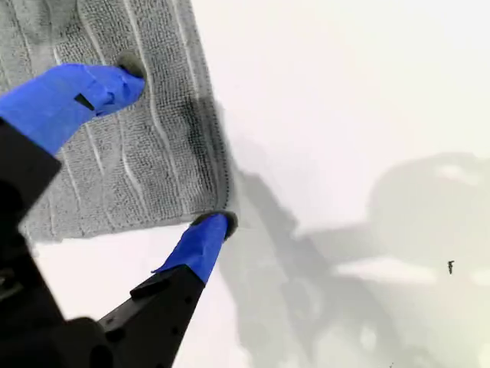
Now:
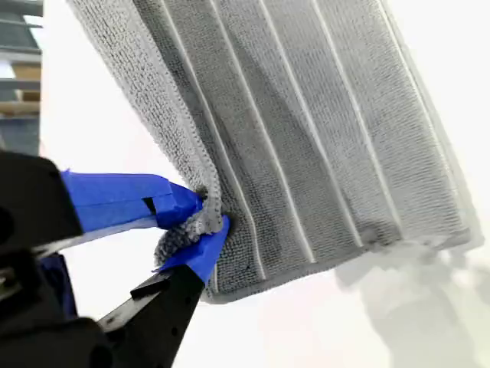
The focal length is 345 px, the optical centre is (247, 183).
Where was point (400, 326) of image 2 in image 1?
[228, 270]
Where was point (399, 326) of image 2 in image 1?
[227, 271]
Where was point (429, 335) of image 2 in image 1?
[252, 272]
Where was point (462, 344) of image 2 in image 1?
[278, 272]
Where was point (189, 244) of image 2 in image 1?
moved
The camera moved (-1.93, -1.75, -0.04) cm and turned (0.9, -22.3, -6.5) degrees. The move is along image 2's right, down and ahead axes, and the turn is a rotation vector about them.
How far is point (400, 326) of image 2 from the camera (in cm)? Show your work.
Same point in image 1: (228, 270)
Lens distortion: small
With the camera's turn undone = (228, 270) rotated by (-0.9, 22.3, 6.5) degrees = (356, 286)
Disparity in x = 356 - 400 = -44 px
Pixels from centre = 356 - 247 = 109 px
Depth = (focal length * move right - pixels from centre * move ahead) / disparity = (345 * (-1.93) - 109 * (-0.04)) / (-44) = (-665.85 - (-4.36)) / (-44) = -661.49 / (-44) = 15.0 cm
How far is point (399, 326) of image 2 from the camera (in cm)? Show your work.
Same point in image 1: (227, 271)
Lens distortion: small
With the camera's turn undone = (227, 271) rotated by (-0.9, 22.3, 6.5) degrees = (354, 286)
Disparity in x = 354 - 399 = -45 px
Pixels from centre = 354 - 247 = 107 px
Depth = (focal length * move right - pixels from centre * move ahead) / disparity = (345 * (-1.93) - 107 * (-0.04)) / (-45) = (-665.85 - (-4.28)) / (-45) = -661.57 / (-45) = 14.7 cm
